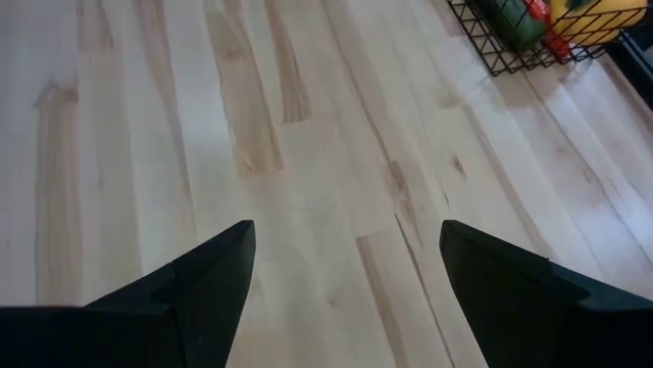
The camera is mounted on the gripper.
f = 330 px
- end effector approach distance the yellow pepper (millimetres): 312
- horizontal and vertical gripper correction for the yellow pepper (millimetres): 279 to the right and 90 up
